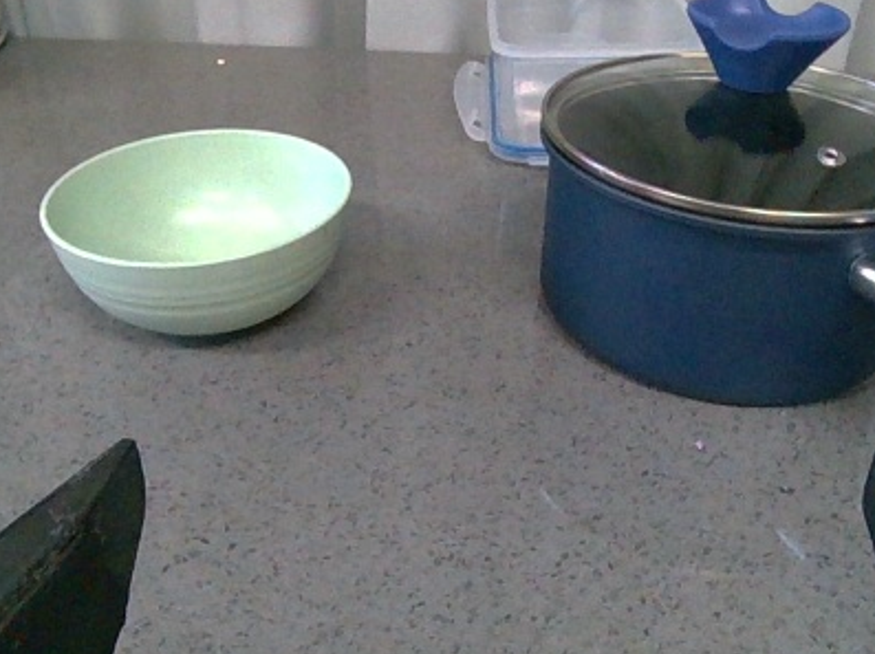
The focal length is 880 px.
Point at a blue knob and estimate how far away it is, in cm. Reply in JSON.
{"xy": [759, 47], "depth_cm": 32.7}
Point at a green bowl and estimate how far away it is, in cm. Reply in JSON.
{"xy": [190, 234], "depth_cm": 44.0}
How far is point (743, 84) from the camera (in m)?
0.349
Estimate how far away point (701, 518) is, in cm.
29.9
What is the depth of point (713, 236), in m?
0.308
